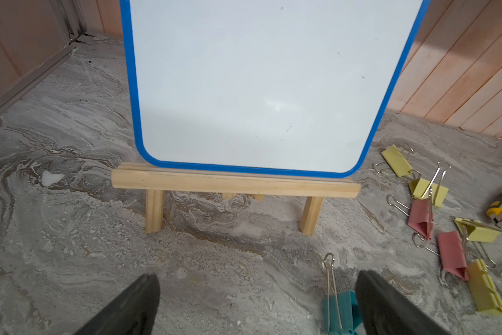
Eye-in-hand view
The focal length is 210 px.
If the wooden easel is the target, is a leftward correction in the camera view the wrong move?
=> No
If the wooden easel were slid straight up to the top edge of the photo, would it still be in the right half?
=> No
